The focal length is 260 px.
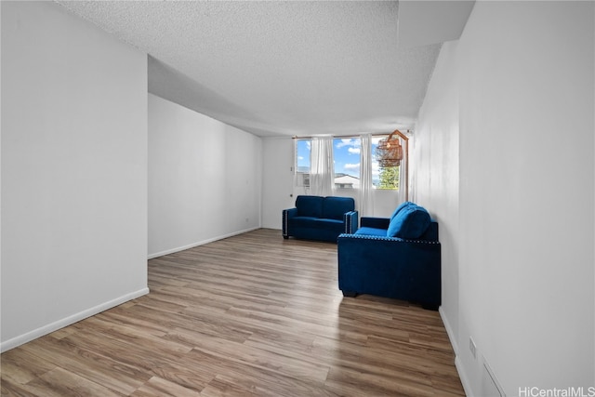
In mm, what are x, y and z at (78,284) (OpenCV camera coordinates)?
(-1852, 731, 2238)

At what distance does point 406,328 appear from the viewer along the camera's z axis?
7.14 feet

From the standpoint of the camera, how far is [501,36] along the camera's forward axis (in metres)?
1.05

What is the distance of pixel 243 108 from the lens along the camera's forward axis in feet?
15.3

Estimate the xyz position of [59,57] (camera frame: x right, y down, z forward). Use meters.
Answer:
(-1.87, -1.11, 2.08)

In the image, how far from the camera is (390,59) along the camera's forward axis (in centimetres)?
285

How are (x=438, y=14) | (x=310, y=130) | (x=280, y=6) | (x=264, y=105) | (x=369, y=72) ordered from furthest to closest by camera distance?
(x=310, y=130)
(x=264, y=105)
(x=369, y=72)
(x=280, y=6)
(x=438, y=14)

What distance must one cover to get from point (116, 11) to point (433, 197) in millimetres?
3395

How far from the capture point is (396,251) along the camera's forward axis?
258cm

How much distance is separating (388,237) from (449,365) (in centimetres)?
122

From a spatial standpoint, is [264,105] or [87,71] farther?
[264,105]

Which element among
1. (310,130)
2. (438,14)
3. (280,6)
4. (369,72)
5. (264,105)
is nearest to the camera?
(438,14)

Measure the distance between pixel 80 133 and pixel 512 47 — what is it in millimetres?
2891

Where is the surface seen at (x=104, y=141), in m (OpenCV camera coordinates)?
(-1.75, -0.51, 2.40)

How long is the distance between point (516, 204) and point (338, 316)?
1840 mm

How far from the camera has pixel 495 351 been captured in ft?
3.66

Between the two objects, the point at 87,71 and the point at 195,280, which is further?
the point at 195,280

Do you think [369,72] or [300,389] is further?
[369,72]

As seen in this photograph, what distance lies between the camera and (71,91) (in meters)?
2.16

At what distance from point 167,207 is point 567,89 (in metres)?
4.91

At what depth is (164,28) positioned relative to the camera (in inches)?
91.0

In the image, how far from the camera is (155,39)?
98.2 inches

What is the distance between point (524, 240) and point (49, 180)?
2911mm
